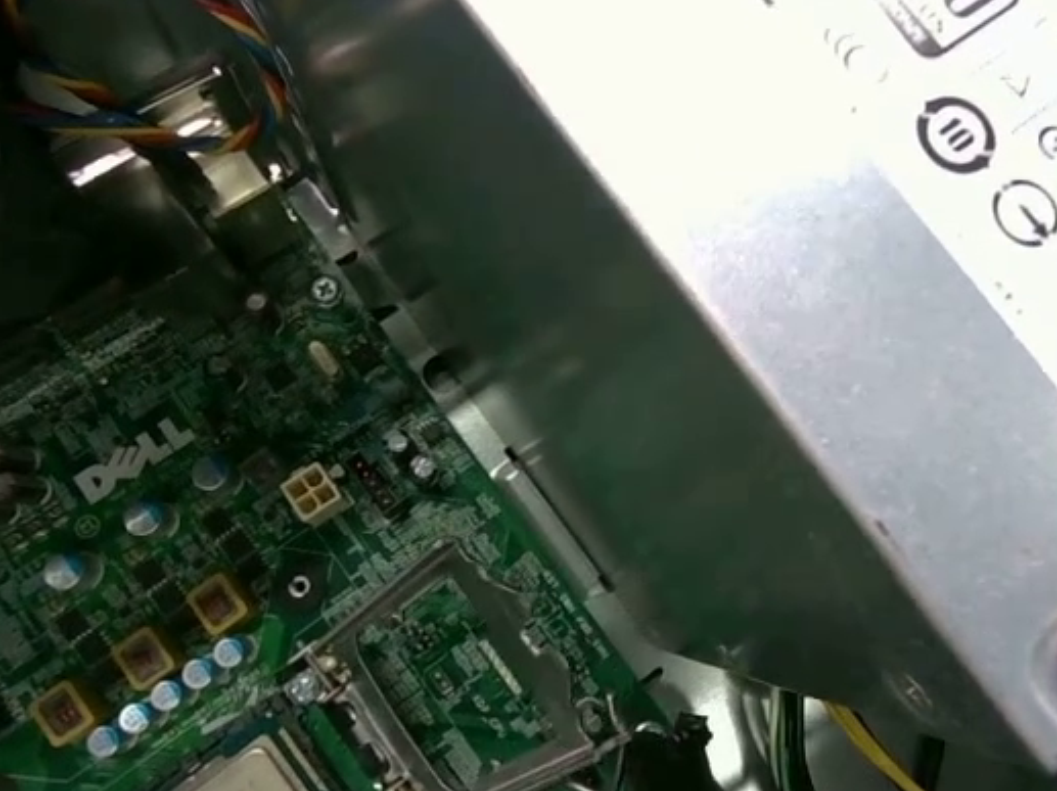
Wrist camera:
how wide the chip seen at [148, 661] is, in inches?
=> roughly 0.4 inches
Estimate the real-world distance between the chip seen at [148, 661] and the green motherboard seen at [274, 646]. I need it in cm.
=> roughly 2.5 centimeters
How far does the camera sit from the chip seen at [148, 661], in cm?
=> roughly 17.1 centimeters
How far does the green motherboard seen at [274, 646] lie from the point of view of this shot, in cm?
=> roughly 18.1 centimeters
